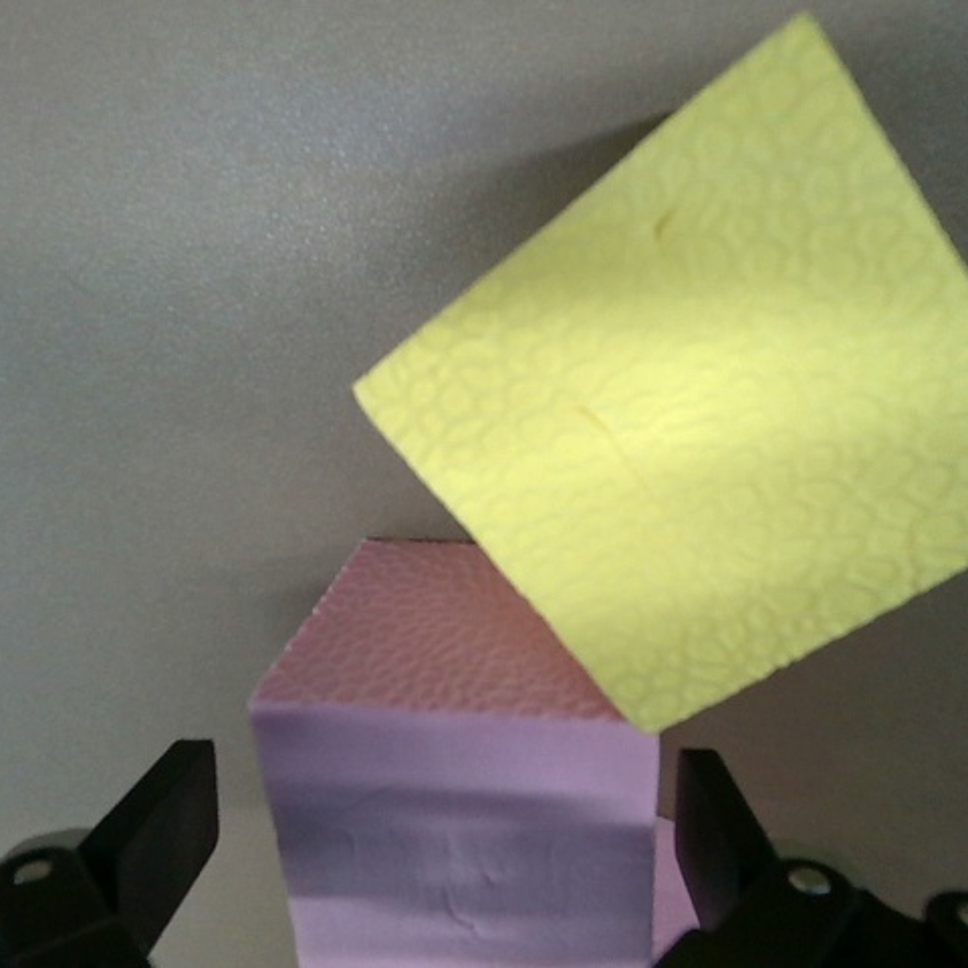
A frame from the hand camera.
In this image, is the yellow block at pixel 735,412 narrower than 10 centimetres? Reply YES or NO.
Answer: YES.
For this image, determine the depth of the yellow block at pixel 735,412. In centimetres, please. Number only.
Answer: 8.4
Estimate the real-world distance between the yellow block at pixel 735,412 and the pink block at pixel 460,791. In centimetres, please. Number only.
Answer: 6.7
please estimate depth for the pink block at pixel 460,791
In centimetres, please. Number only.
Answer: 11.3
